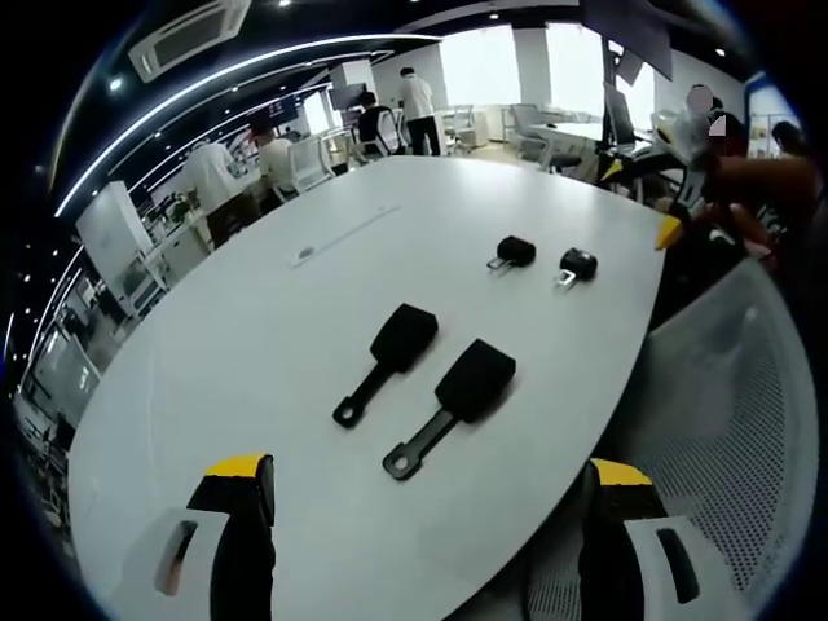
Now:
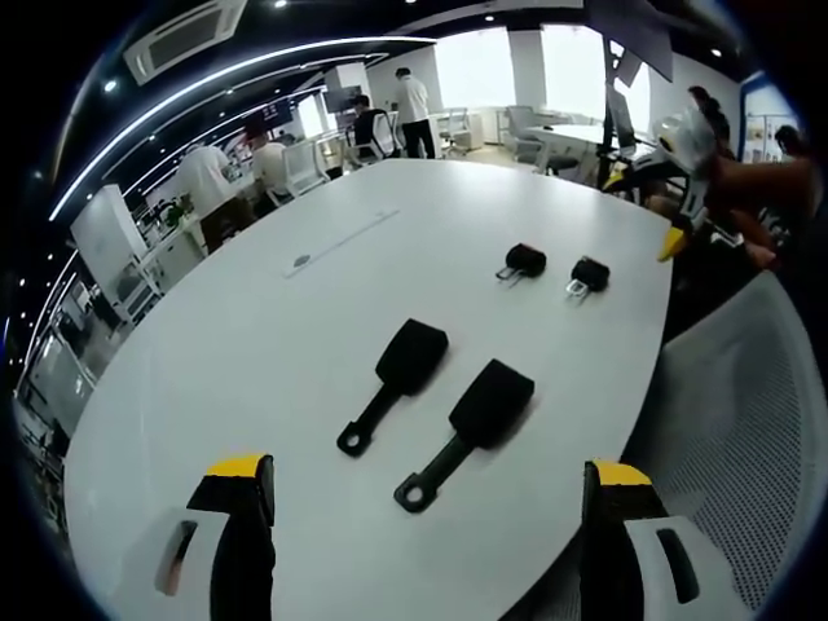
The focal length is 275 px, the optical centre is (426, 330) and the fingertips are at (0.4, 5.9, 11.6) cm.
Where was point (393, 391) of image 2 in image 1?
[387, 369]
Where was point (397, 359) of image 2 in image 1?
[391, 339]
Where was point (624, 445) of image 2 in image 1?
[605, 424]
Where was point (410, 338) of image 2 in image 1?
[403, 321]
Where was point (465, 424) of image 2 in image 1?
[449, 399]
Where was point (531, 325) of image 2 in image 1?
[517, 311]
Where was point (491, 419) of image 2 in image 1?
[475, 395]
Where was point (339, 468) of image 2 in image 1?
[333, 440]
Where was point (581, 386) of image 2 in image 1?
[563, 367]
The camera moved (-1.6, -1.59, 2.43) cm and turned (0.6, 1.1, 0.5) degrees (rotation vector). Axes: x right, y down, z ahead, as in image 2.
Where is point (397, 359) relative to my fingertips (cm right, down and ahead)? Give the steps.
Match in image 1: (391, 339)
Lens distortion: small
Corrected for the turn = (391, 339) rotated by (-0.6, -1.1, -0.5) degrees = (386, 342)
Disparity in y = 342 - 359 = -17 px
Pixels from centre = 342 - 330 = 12 px
Depth = (focal length * move down - pixels from centre * move ahead) / disparity = (275 * (-1.59) - 12 * 2.43) / (-17) = (-437.25 - 29.16) / (-17) = -466.41 / (-17) = 27.4 cm
Right of the camera = (x - centre x) * depth / focal length = (397 - 426) * 27.4 / 275 = -2.9 cm
Down from the camera = (y - centre y) * depth / focal length = (359 - 330) * 27.4 / 275 = 2.9 cm
Offset = (right, down, depth) - fingertips = (-2.9, 2.9, 27.4) - (0.4, 5.9, 11.6) = (-3.3, -3.0, 15.8) cm
Between the fingers? no
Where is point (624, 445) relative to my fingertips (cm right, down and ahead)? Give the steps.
Match in image 1: (605, 424)
Lens distortion: too large to triangulate
Depth: about 19.7 cm
Right of the camera: about 18.9 cm
Down from the camera: about 11.1 cm
Offset = (right, down, depth) - fingertips = (18.9, 11.1, 19.7) - (0.4, 5.9, 11.6) = (18.5, 5.2, 8.1) cm
Between the fingers? no
